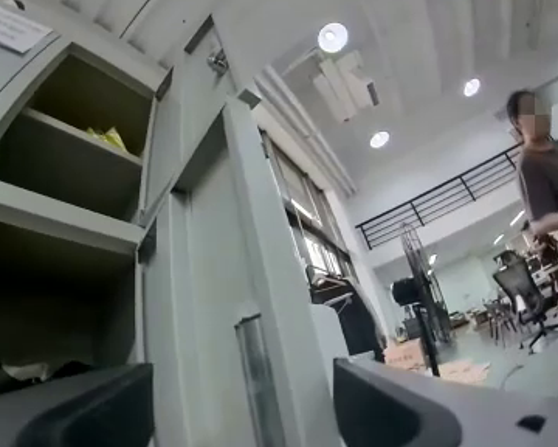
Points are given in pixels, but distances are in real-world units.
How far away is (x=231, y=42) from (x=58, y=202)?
0.316 metres

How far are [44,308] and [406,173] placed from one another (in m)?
7.669

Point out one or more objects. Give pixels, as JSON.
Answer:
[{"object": "pale grey metal locker door", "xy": [213, 323]}]

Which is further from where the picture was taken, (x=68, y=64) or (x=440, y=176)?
(x=440, y=176)

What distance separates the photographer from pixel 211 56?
285mm

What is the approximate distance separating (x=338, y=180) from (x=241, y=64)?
6813 millimetres

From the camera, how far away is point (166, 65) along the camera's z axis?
1.354 metres

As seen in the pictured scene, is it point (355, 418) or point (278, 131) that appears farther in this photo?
point (278, 131)

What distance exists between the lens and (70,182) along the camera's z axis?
0.392 metres

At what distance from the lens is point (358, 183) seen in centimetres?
723.8

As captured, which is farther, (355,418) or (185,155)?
(185,155)

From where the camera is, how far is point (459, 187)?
18.626 feet

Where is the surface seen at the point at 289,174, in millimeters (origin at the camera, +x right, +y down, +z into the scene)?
(209, -981, 4730)

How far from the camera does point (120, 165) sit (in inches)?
16.78

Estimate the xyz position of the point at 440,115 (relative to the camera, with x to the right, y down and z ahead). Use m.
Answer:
(4.255, -2.870, 5.471)

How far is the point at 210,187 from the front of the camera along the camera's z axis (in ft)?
0.730

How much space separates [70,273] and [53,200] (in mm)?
218

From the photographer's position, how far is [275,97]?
13.447ft
